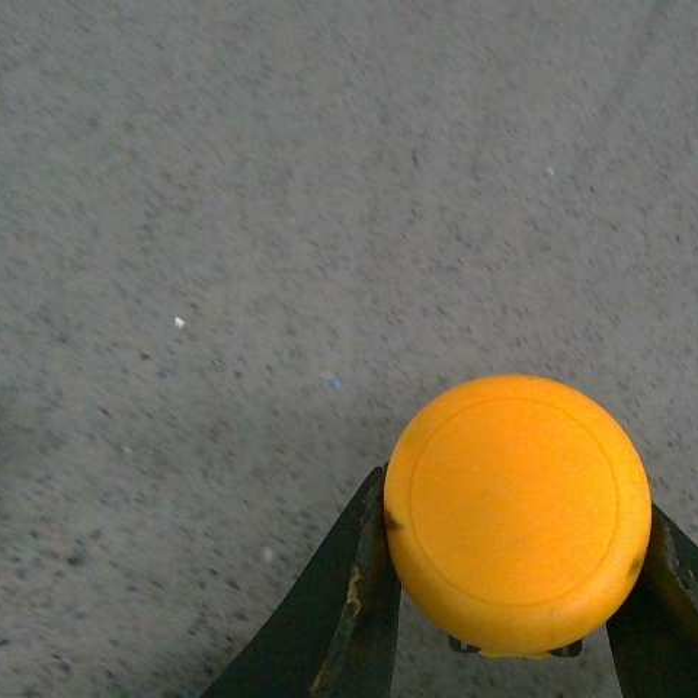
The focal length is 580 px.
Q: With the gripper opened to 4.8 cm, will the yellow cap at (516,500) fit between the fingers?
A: yes
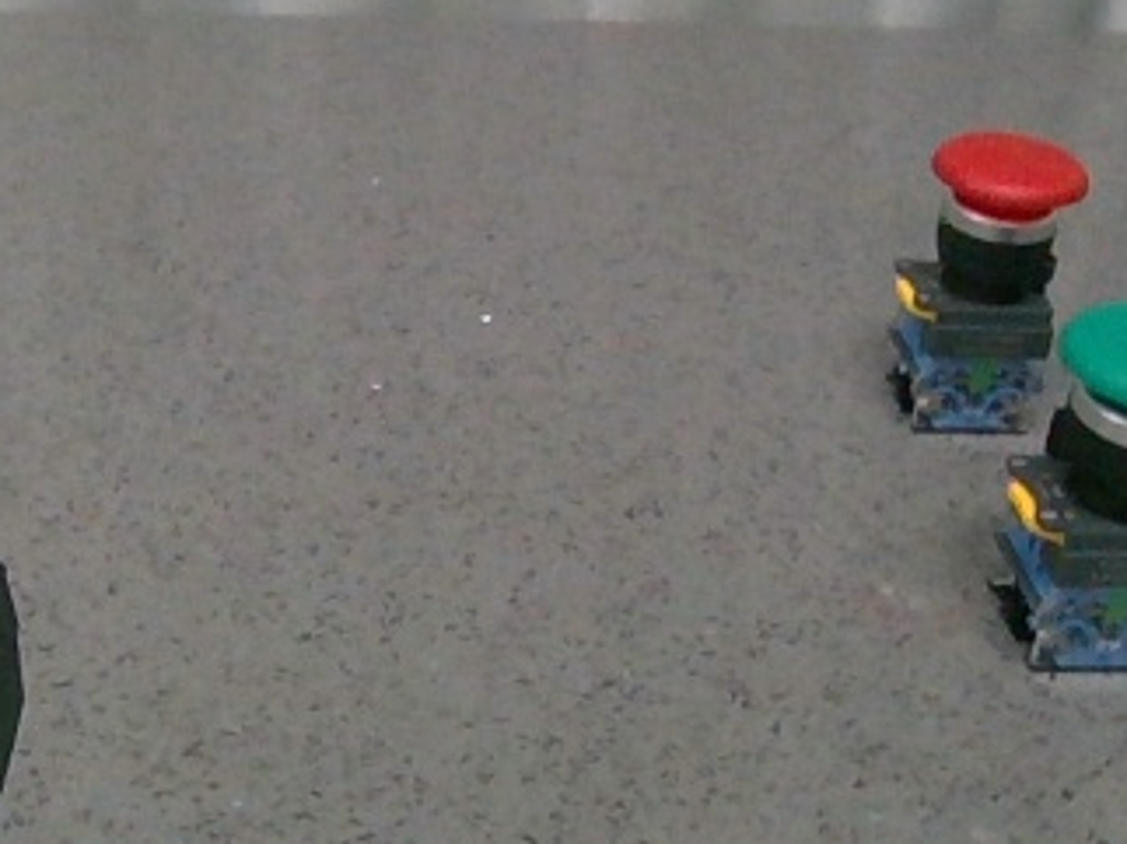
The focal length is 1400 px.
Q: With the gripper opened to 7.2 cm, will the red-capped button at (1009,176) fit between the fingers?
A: yes
